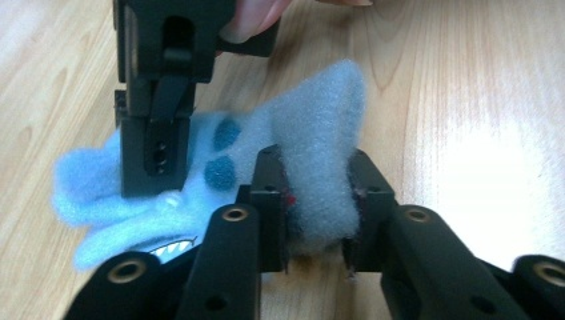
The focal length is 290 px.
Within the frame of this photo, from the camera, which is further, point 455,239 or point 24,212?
point 24,212

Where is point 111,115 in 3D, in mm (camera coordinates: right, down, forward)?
(-105, -28, 176)

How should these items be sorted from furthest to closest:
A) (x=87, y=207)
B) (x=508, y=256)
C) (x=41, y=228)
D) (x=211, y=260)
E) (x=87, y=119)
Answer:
(x=87, y=119)
(x=41, y=228)
(x=87, y=207)
(x=508, y=256)
(x=211, y=260)

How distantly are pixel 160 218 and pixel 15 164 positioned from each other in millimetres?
148

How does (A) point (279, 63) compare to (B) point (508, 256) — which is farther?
(A) point (279, 63)

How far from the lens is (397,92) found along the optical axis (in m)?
0.13

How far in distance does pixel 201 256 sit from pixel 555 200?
116mm

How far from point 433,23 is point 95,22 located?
24.8 cm

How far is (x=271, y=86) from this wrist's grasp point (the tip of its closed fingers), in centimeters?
6.3

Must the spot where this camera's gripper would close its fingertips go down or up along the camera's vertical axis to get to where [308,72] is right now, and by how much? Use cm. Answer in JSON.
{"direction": "up", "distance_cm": 5.3}

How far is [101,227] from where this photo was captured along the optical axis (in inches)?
4.44

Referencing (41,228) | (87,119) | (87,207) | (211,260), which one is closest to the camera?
(211,260)

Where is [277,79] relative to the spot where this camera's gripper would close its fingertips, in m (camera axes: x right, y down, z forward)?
(-0.012, -0.051, 0.041)

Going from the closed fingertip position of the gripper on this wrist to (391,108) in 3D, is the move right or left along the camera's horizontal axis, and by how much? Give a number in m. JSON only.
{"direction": "right", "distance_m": 0.039}

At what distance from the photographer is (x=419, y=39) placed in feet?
0.47

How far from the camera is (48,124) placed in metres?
0.19

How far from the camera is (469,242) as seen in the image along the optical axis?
3.90 inches

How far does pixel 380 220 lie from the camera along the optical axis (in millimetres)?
74

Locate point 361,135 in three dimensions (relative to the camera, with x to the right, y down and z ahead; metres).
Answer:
(0.035, -0.011, 0.127)

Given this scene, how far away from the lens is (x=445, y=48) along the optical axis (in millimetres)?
136

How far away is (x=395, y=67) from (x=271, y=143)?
0.262 feet

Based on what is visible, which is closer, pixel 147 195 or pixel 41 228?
pixel 147 195

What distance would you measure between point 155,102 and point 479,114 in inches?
4.90

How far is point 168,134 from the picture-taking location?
0.11 metres

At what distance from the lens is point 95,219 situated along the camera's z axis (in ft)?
0.36

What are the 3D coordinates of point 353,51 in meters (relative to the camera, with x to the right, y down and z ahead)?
(0.037, -0.056, 0.149)

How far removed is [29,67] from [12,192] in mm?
117
